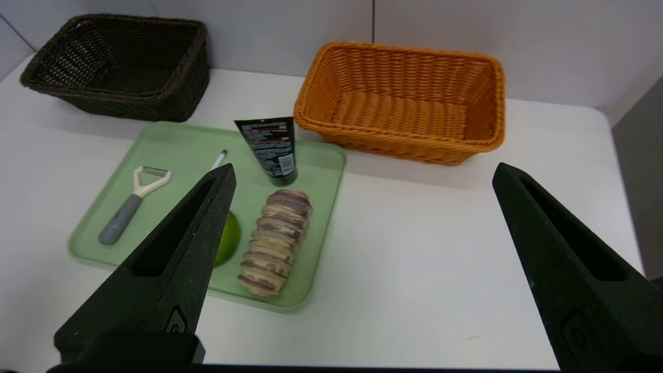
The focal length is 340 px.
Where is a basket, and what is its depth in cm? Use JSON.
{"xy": [401, 102], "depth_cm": 58.4}
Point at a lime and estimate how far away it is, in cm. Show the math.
Pixel: (233, 239)
Endpoints: (223, 263), (236, 218)
Size in pixels = sqrt((236 - 223)^2 + (263 - 218)^2) = 47 px
Real size: about 6.5 cm
Depth = focal length * real size / size in pixels = 340 * 6.5 / 47 = 47.0 cm
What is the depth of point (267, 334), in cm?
41.3
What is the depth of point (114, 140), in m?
0.605
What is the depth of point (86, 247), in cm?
49.4
